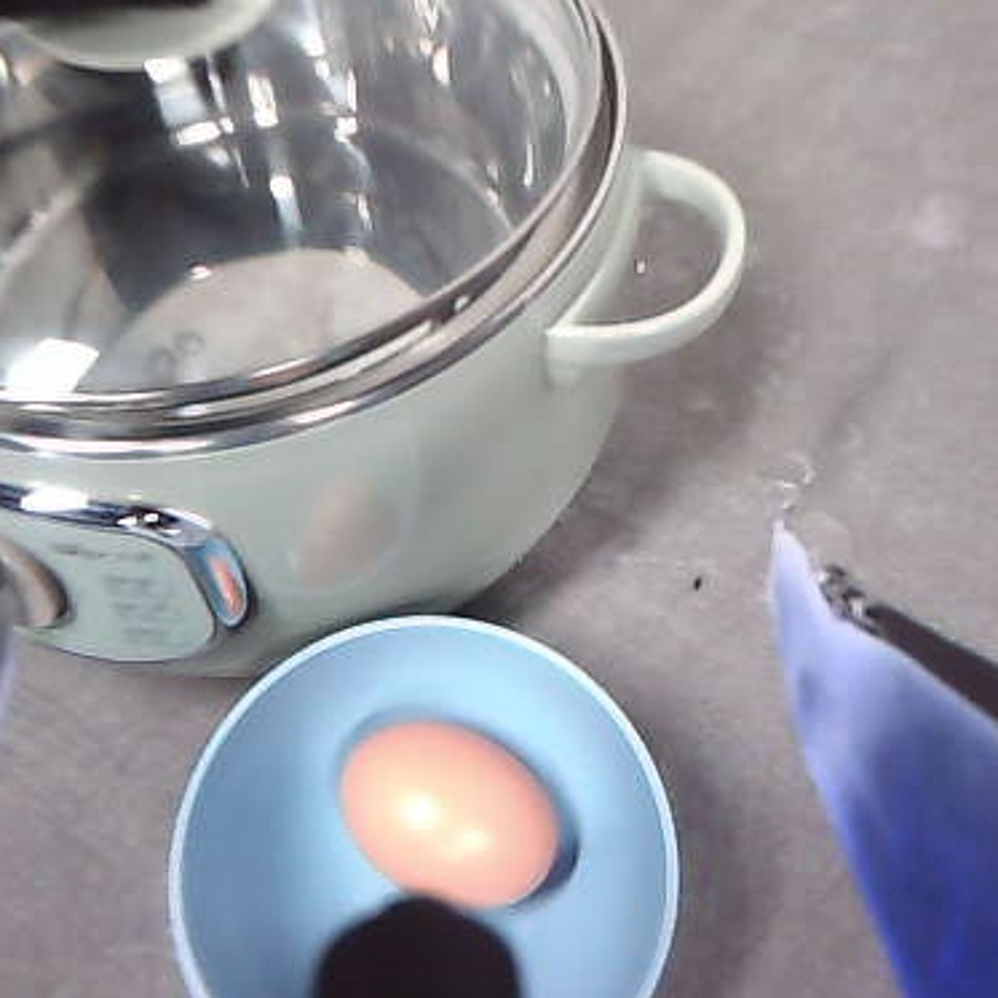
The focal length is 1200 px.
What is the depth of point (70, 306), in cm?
43.1
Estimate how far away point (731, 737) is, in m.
0.092
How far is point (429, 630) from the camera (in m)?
0.327
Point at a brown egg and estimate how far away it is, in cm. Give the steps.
Location: (450, 809)
Edges: (347, 758), (548, 869)
Apparent size = √((548 - 347)² + (869 - 758)²) = 230 px
Physical size ≈ 6.1 cm
Distance = focal length × physical size / apparent size = 1200 × 6.1 / 230 = 31.8 cm
